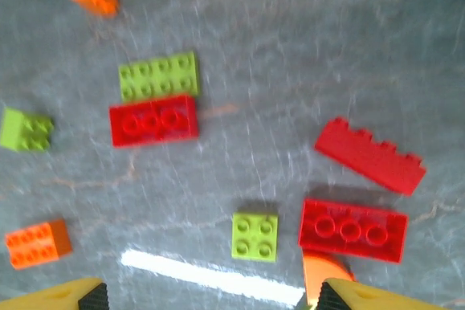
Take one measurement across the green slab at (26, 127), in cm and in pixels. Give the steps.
Physical span ≈ 3.1 cm
Edges: (21, 150), (30, 114)
Span in pixels = √((30 − 21)² + (150 − 114)²) = 37 px
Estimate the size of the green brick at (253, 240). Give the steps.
Physical span ≈ 3.2 cm
Edges: (253, 259), (255, 215)
Span in pixels = √((255 − 253)² + (259 − 215)²) = 44 px
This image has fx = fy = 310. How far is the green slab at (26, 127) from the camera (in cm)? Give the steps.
Distance from the camera = focal length × physical span / span in pixels = 310 × 3.1 / 37 = 26.0 cm
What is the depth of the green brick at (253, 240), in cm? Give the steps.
Distance from the camera = focal length × physical span / span in pixels = 310 × 3.2 / 44 = 22.5 cm
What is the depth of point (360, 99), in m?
0.218
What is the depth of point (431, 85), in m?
0.207
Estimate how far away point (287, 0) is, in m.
0.227
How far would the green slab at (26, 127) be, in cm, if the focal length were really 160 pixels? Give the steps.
Distance from the camera = focal length × physical span / span in pixels = 160 × 3.1 / 37 = 13.4 cm
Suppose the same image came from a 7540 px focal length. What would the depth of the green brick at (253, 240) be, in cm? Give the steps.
Distance from the camera = focal length × physical span / span in pixels = 7540 × 3.2 / 44 = 548.4 cm
